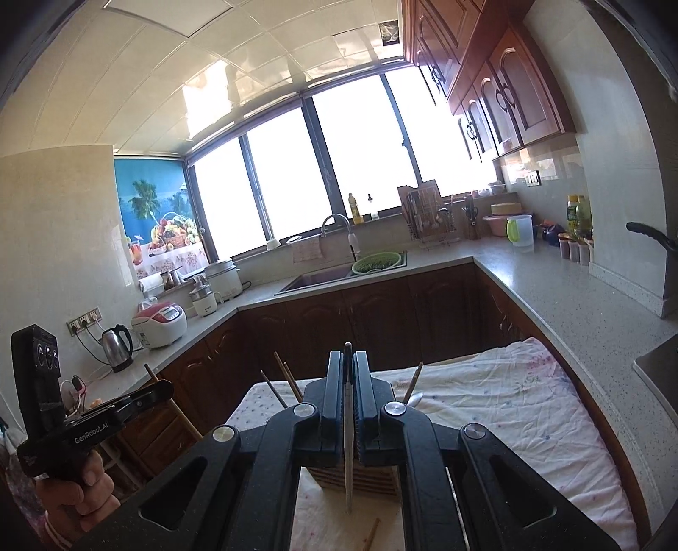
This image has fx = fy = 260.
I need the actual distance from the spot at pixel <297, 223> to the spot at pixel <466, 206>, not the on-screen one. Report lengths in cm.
136 centimeters.
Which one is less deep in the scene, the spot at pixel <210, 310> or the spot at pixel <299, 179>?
The spot at pixel <210, 310>.
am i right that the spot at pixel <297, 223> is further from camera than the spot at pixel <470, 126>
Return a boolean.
True
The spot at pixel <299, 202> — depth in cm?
209 centimeters.
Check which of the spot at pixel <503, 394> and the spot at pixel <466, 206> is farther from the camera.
The spot at pixel <466, 206>.
